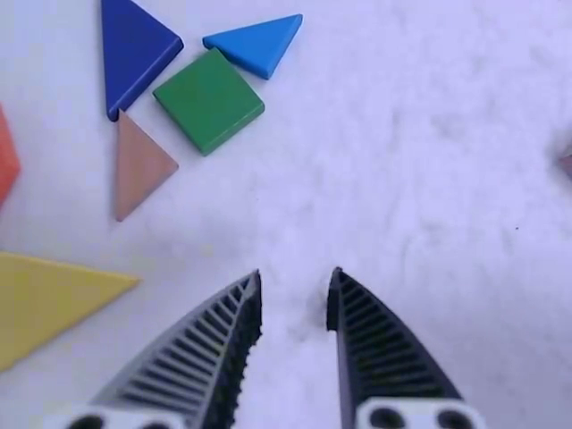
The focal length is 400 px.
The green square is approximately 36 millimeters in width.
The direct distance between the yellow triangle at pixel (46, 297) and the tan triangle at pixel (146, 165) works out to 67 millimeters.
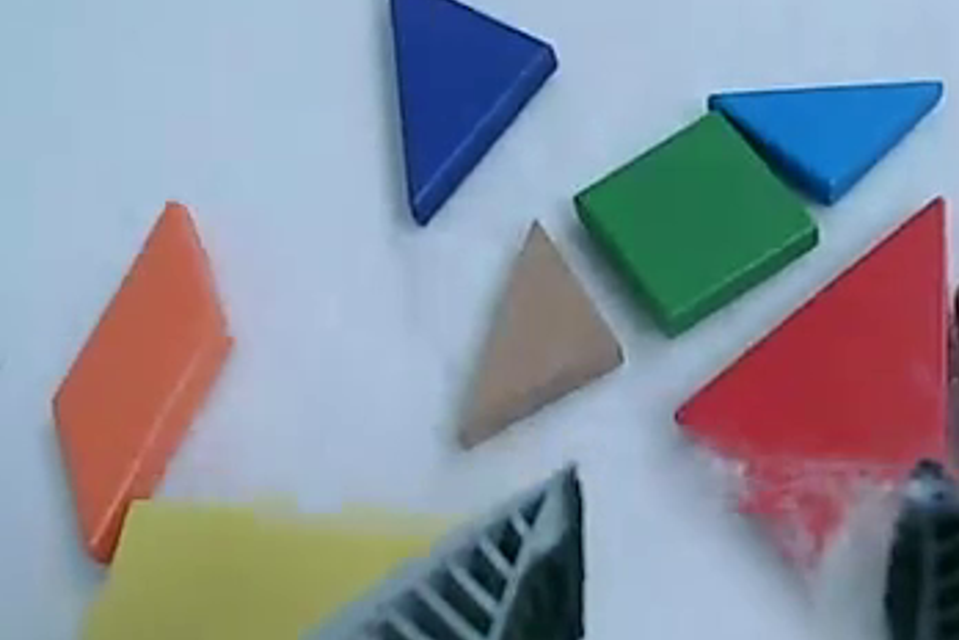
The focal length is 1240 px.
The direct distance between the large yellow triangle at pixel (213, 588) and the small tan wooden triangle at pixel (549, 346) works out to 71 millimeters.
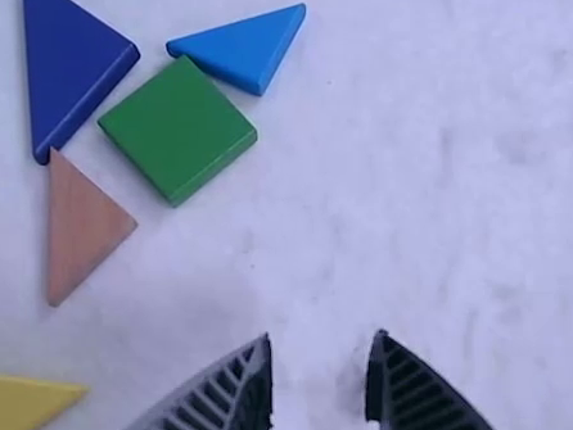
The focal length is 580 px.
The direct distance between the green square at pixel (176, 126) and the wooden triangle at pixel (89, 222) works out to 40 millimeters.
